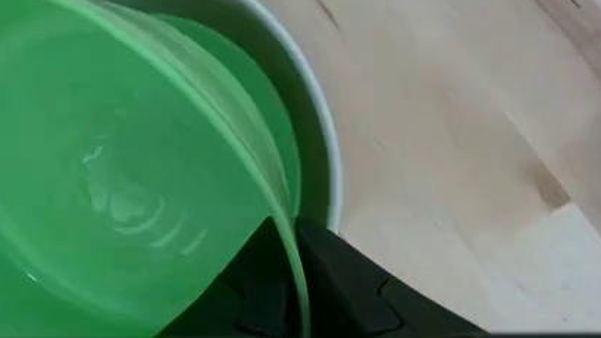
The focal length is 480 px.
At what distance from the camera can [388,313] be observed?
0.066m

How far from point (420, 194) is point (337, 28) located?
8.1 cm

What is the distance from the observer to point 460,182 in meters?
0.209

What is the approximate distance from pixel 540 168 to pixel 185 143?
14.9 centimetres

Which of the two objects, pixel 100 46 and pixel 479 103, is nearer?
pixel 100 46

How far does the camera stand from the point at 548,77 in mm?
198

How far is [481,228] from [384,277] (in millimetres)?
147

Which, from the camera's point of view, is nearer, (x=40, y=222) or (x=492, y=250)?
(x=40, y=222)

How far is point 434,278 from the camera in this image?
0.217m

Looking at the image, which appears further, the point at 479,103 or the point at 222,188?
the point at 479,103

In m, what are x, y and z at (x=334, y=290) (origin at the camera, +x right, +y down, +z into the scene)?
(0.005, 0.018, 0.074)

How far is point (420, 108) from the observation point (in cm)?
20.9

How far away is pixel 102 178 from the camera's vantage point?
13.0cm

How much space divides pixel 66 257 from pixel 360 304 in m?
0.106

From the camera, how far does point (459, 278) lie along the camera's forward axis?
214mm

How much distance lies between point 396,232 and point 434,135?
0.149 feet

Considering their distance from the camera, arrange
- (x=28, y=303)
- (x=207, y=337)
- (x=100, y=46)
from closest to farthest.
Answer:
(x=207, y=337) < (x=100, y=46) < (x=28, y=303)

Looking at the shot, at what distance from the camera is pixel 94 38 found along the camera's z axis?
112 mm

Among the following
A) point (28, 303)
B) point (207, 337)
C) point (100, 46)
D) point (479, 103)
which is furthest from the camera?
point (479, 103)

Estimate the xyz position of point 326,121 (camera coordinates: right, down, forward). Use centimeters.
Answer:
(1.1, -2.1, 21.1)

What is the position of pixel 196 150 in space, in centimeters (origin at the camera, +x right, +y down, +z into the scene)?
(-2.8, -0.5, 12.5)

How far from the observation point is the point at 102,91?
12.0 cm

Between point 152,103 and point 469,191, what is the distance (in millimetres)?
143
